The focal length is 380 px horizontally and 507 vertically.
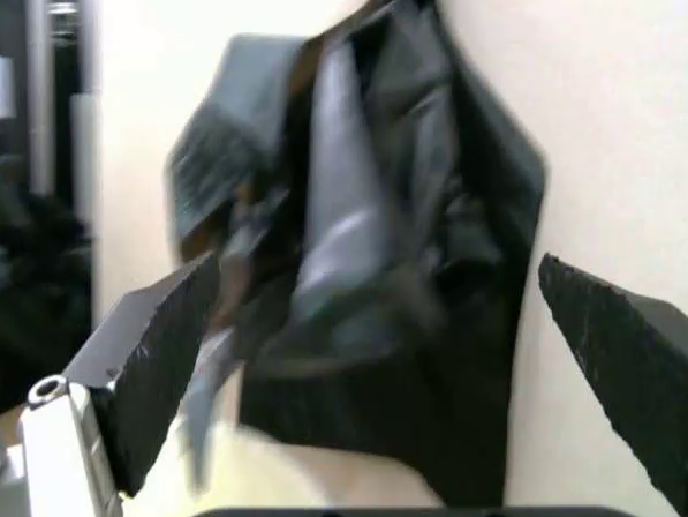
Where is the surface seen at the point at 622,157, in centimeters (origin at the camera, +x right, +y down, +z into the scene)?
(22.1, -6.0, 29.9)

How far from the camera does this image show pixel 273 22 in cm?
48.0

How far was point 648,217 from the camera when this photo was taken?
11.49 inches

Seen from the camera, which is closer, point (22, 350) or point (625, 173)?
point (625, 173)

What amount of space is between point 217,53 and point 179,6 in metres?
0.112

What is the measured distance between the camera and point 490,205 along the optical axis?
32.5cm

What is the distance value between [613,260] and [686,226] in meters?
0.047

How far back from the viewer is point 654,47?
0.285 m

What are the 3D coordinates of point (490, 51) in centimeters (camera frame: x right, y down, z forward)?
(13.4, -14.3, 34.5)

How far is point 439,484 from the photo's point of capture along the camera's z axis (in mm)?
366

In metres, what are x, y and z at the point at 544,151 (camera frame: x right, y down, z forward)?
(0.174, -0.070, 0.327)

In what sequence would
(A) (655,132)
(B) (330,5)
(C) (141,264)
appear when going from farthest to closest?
(C) (141,264), (B) (330,5), (A) (655,132)

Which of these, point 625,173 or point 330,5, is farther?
point 330,5

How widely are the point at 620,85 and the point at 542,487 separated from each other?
26.6 cm

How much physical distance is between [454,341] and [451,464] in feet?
0.301

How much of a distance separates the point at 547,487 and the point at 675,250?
0.596 feet

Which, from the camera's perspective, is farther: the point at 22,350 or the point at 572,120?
the point at 22,350

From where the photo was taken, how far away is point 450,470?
361mm

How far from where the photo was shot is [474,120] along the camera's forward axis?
1.074 ft

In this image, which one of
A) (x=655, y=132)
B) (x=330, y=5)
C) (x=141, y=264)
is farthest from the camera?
(x=141, y=264)

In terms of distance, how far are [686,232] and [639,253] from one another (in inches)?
1.17

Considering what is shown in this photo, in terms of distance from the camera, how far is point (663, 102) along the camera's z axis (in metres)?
0.284

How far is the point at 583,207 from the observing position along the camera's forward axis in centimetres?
31.4
